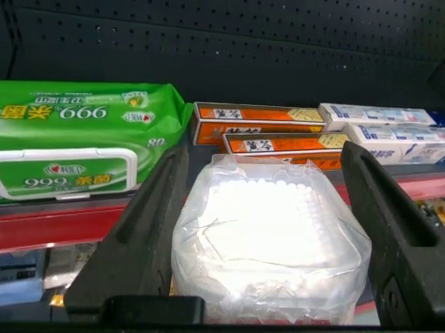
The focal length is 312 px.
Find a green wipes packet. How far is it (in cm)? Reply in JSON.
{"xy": [53, 136], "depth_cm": 24.1}
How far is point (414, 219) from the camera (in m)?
0.09
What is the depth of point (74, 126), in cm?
24.8
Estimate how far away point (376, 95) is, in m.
0.64
